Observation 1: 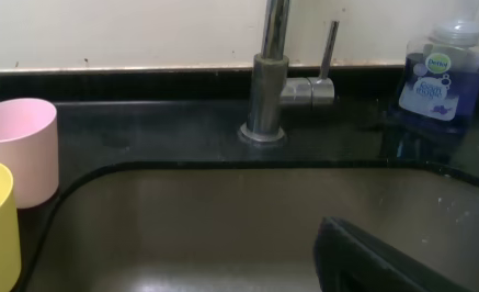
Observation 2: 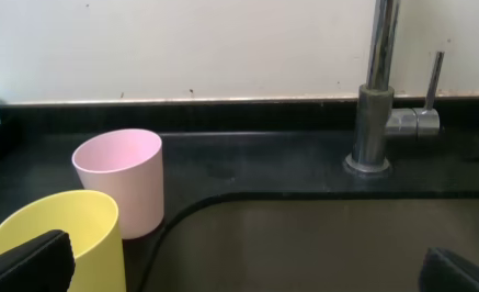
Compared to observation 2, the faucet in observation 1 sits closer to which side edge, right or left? Left.
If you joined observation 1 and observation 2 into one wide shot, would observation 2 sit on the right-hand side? No.
